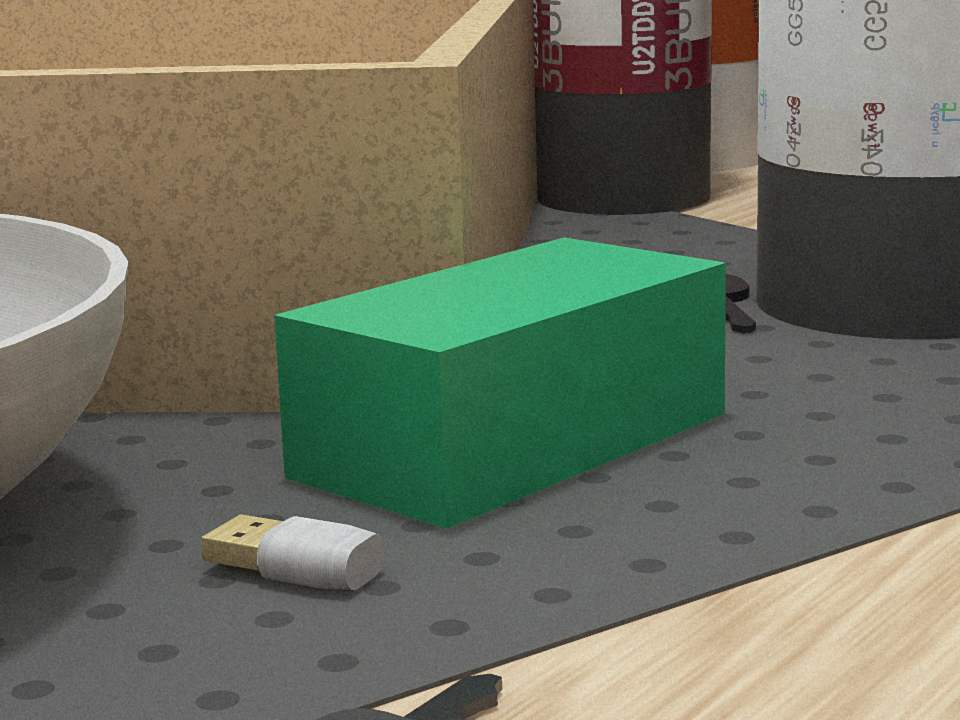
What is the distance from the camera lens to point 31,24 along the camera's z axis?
2.539ft

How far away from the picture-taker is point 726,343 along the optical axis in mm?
440

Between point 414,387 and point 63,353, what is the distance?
0.214ft

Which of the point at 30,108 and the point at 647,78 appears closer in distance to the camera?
the point at 30,108

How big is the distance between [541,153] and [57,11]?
26.9 centimetres

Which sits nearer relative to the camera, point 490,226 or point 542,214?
point 490,226

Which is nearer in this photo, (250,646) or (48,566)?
(250,646)

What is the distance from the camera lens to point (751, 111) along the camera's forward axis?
67.7 centimetres

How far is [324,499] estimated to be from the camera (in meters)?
0.343

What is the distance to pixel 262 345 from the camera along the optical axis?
39.4cm

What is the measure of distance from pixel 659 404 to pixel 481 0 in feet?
0.676

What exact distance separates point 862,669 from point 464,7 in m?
0.529

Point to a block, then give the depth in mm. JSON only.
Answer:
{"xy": [499, 375], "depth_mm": 330}

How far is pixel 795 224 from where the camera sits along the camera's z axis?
1.469 feet

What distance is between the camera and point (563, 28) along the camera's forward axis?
58.9cm

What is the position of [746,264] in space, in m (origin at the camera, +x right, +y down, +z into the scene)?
(0.077, -0.028, 0.522)

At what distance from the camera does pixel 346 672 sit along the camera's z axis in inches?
10.63

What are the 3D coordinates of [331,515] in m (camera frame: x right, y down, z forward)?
(-0.028, 0.029, 0.334)
